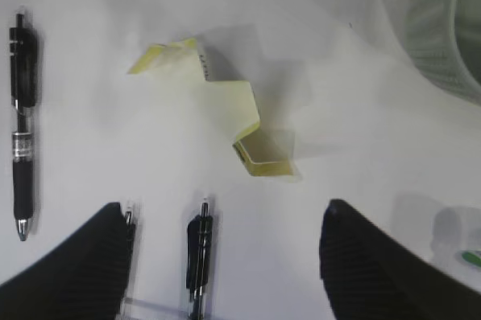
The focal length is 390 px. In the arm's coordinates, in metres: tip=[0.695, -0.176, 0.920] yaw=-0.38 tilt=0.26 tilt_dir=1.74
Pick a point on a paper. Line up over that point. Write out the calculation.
Paper: pixel (235, 106)
Going straight down, the gripper lands at: (245, 129)
Offset right in the picture ≈ -0.006 m
Offset up in the picture ≈ 0.014 m
Picture right, in the arm's axes = (cos(yaw), sin(yaw)) = (cos(-0.38), sin(-0.38)) = (0.929, -0.371)
Picture up, in the arm's axes = (-sin(yaw), cos(yaw)) = (0.371, 0.929)
Move = offset right × picture right + offset up × picture up = -0.006 × (0.929, -0.371) + 0.014 × (0.371, 0.929) = (0.000, 0.015) m
Target = tip + move = (0.695, -0.176) + (0.000, 0.015) = (0.695, -0.161) m
Distance to move = √(0.000² + 0.015²) = 0.015 m
Lined up before the move (within 0.02 m)? 0.015 < 0.02, so yes
